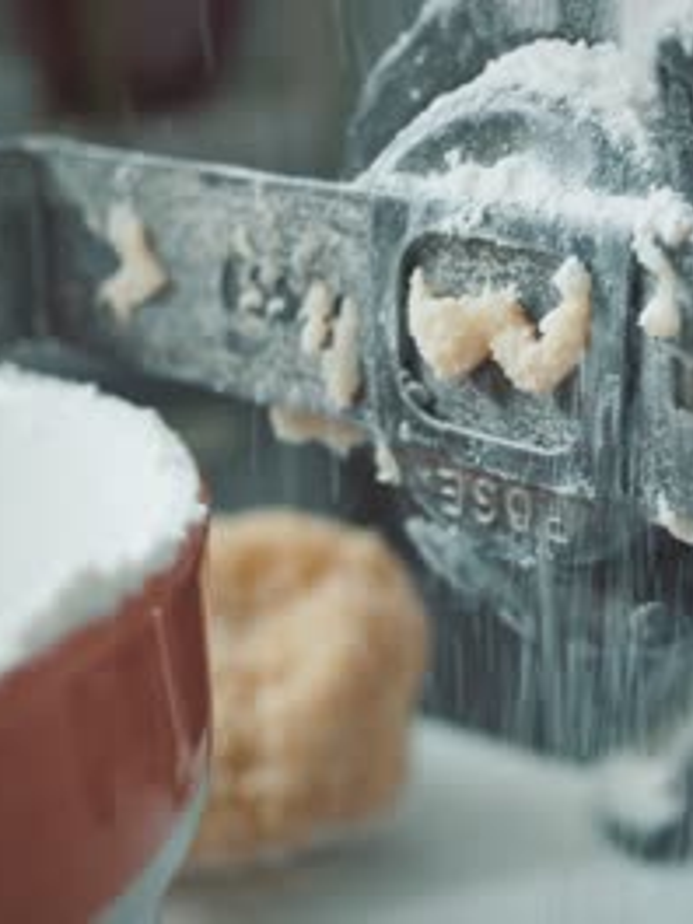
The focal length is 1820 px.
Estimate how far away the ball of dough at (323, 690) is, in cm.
36.8
